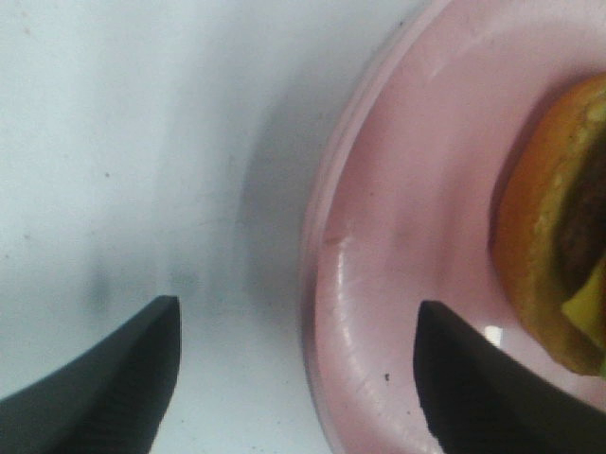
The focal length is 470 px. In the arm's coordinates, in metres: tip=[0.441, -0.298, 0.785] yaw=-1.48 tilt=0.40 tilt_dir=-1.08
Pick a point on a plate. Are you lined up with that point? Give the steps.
Plate: pixel (398, 237)
Going straight down, the gripper lands at: (274, 298)
Error right in the image ~ 0.037 m
Error up in the image ~ 0.018 m
Image right, in the arm's axes = (cos(yaw), sin(yaw)) = (cos(-1.48), sin(-1.48)) = (0.091, -0.996)
Image up, in the arm's axes = (-sin(yaw), cos(yaw)) = (0.996, 0.091)
Move = error right * image right + error up * image up = 0.037 * (0.091, -0.996) + 0.018 * (0.996, 0.091) = (0.021, -0.035) m
Goal = tip + move = (0.441, -0.298) + (0.021, -0.035) = (0.462, -0.333) m
Length of the move = sqrt(0.021**2 + (-0.035)**2) = 0.041 m
Lined up (within 0.02 m)? 0.041 >= 0.02, so no
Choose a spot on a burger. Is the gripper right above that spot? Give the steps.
Burger: pixel (554, 237)
Going straight down, the gripper lands at: (274, 298)
Error right in the image ~ 0.072 m
Error up in the image ~ 0.021 m
Image right, in the arm's axes = (cos(yaw), sin(yaw)) = (cos(-1.48), sin(-1.48)) = (0.091, -0.996)
Image up, in the arm's axes = (-sin(yaw), cos(yaw)) = (0.996, 0.091)
Move = error right * image right + error up * image up = 0.072 * (0.091, -0.996) + 0.021 * (0.996, 0.091) = (0.027, -0.070) m
Goal = tip + move = (0.441, -0.298) + (0.027, -0.070) = (0.468, -0.368) m
Length of the move = sqrt(0.027**2 + (-0.070)**2) = 0.075 m
Lined up (within 0.02 m)? 0.075 >= 0.02, so no
